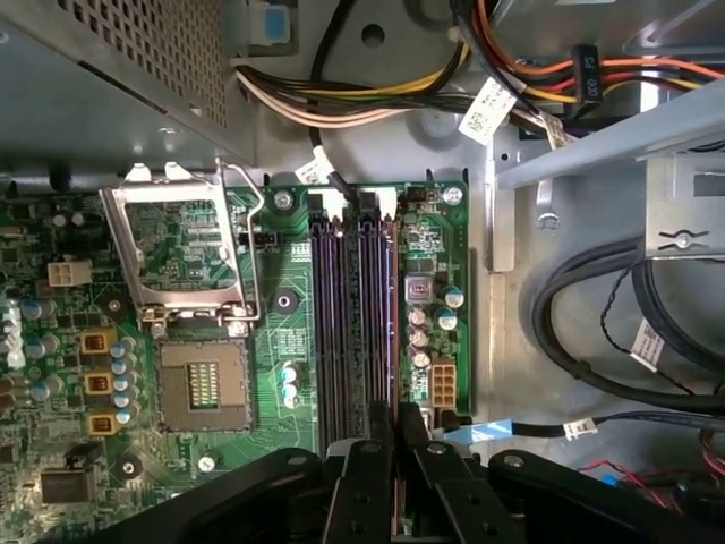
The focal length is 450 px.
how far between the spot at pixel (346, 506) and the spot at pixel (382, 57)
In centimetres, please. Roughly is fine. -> 18cm
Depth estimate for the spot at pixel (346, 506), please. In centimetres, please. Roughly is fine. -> 8cm
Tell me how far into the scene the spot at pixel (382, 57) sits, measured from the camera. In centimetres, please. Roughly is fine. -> 19cm
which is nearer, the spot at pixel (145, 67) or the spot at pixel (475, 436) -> the spot at pixel (145, 67)
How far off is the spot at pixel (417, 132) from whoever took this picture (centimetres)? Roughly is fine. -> 20cm
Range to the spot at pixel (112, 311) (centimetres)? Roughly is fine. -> 19cm
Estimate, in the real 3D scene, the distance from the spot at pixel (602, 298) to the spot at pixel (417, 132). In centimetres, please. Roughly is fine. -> 12cm
